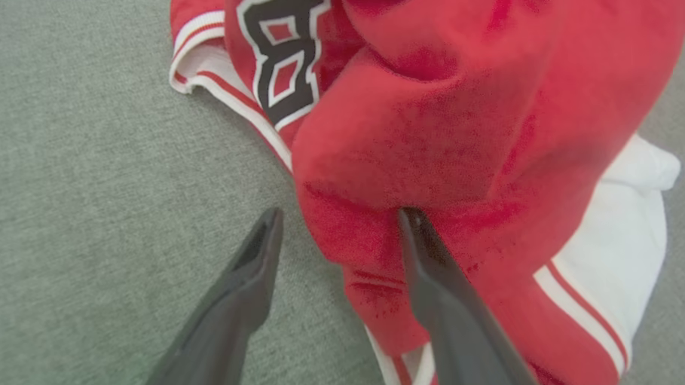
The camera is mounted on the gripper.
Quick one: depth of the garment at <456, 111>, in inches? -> 3.1 inches.
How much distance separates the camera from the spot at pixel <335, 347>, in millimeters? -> 113 millimeters.
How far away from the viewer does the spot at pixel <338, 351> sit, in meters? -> 0.112 meters.
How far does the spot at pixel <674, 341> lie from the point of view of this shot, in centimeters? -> 14.5 centimeters.
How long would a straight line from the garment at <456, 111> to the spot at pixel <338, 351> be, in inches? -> 3.1 inches.
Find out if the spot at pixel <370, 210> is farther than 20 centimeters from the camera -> Nope.
